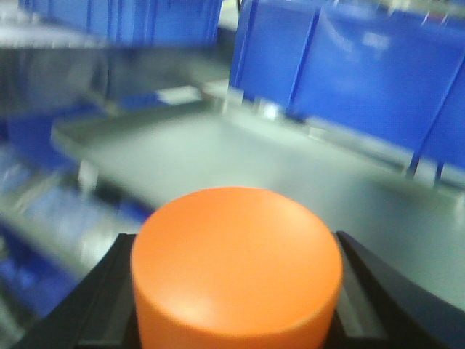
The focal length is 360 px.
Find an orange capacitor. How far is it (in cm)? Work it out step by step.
Position in the image: (236, 268)
Edges: (131, 267), (341, 267)
Apparent span = 341 − 131 = 210 px
Actual span ≈ 4.4 cm
Distance from the camera = focal length × actual span ÷ apparent span = 360 × 4.4 ÷ 210 = 7.5 cm
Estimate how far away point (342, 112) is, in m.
0.53
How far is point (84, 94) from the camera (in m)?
0.51
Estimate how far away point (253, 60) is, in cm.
57.1
